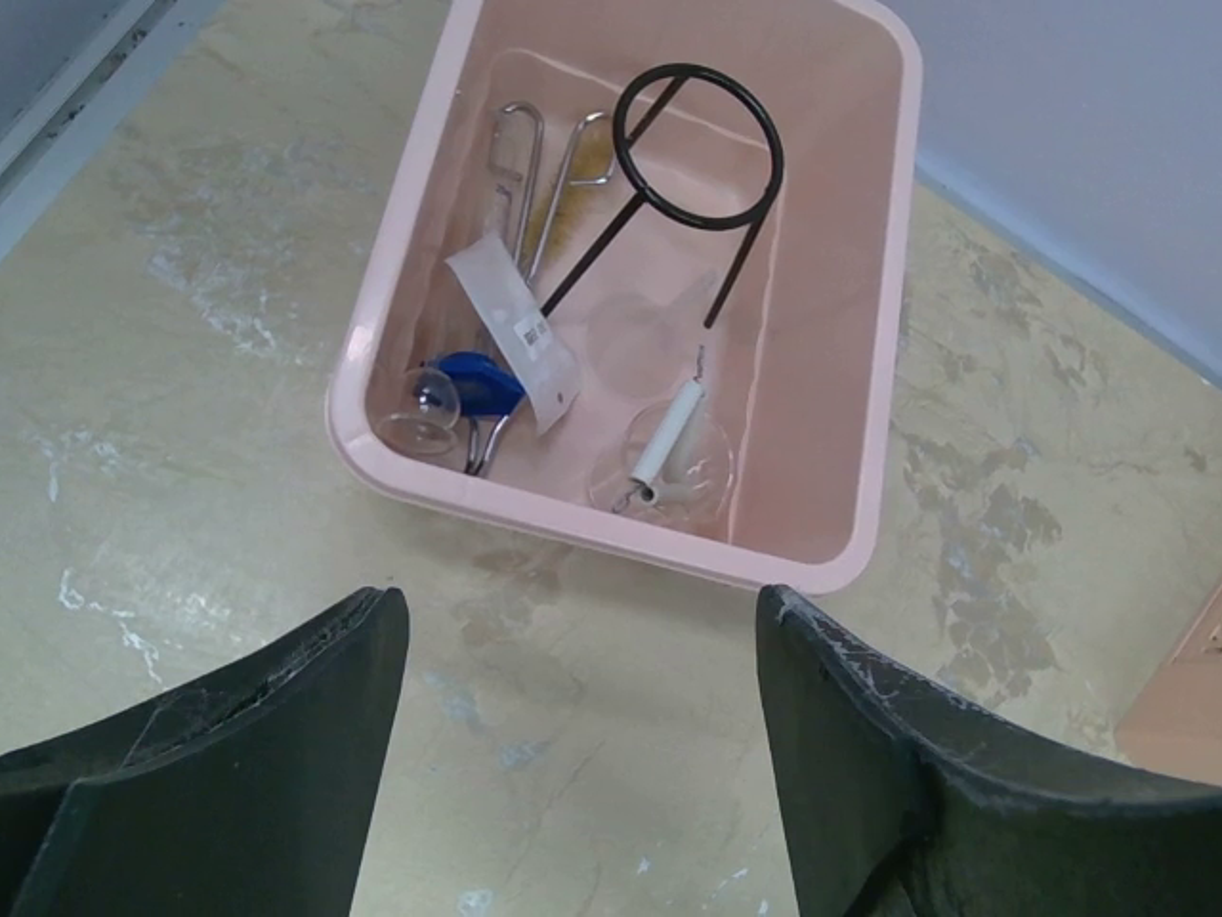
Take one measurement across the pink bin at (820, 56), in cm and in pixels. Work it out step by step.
True span ≈ 21.8 cm
Edge pixels: (372, 250), (901, 303)
Span in the image = √((901 - 372)² + (303 - 250)²) = 532 px
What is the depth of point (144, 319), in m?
0.393
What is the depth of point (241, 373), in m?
0.403
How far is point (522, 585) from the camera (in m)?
0.423
